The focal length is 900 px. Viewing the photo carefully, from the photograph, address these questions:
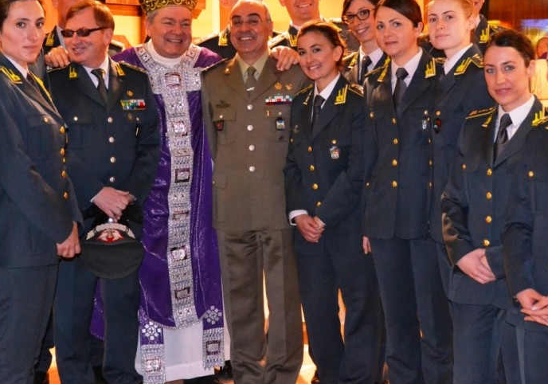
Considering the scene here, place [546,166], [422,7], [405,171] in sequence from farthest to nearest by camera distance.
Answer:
[422,7]
[405,171]
[546,166]

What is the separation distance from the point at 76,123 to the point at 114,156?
0.73ft

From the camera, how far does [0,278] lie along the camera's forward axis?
321cm

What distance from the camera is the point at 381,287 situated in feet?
12.6

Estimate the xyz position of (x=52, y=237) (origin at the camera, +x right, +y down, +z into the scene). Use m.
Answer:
(-0.81, 0.16, 3.28)

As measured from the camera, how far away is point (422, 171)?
366 centimetres

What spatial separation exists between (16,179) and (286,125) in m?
1.41

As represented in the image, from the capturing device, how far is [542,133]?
297cm

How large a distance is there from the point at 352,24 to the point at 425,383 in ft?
5.50

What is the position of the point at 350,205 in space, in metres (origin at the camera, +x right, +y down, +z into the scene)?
(0.33, 0.06, 3.90)

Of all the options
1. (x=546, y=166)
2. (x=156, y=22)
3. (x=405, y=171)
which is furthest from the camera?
(x=156, y=22)

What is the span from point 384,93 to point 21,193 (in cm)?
155

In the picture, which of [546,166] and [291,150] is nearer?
[546,166]

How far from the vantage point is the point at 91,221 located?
13.1ft

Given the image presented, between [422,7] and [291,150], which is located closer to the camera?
[291,150]

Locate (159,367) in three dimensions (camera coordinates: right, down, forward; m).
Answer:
(-0.56, 0.87, 4.45)

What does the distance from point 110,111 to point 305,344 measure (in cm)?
217

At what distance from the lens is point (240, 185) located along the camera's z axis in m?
4.16

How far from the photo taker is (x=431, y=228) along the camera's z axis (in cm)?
358

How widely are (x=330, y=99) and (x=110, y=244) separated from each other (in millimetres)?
1159

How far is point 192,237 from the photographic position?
177 inches

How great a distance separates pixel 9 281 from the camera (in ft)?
10.5

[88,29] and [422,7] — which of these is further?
[422,7]
